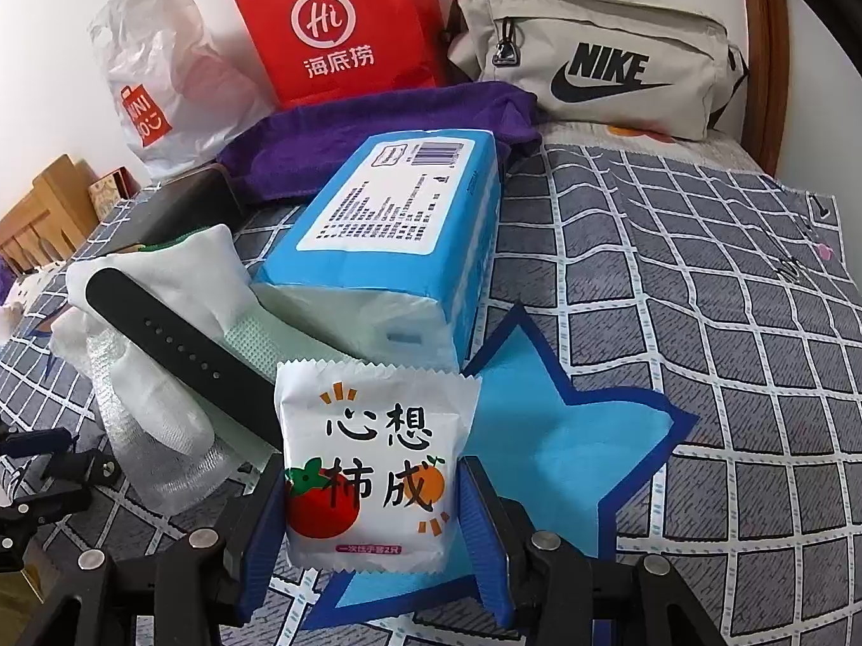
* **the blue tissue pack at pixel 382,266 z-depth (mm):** 148
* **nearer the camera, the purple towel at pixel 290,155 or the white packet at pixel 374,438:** white packet
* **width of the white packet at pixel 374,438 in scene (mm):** 49
